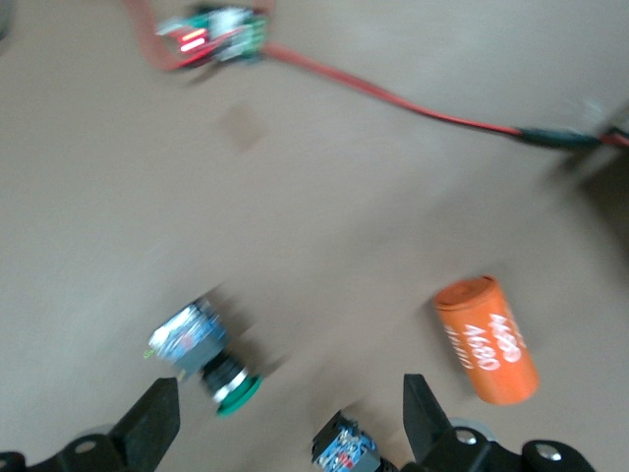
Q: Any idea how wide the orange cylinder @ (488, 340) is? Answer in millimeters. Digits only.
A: 45
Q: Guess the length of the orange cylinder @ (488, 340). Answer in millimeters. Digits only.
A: 89
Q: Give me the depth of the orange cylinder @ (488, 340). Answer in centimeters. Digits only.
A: 25.0
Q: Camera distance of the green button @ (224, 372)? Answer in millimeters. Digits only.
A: 262
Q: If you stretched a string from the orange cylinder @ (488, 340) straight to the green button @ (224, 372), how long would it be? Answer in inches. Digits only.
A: 7.1
